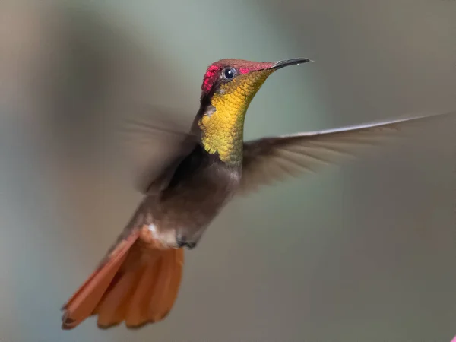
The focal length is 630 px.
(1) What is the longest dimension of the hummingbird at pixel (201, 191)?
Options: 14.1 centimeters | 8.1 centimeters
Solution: 8.1 centimeters
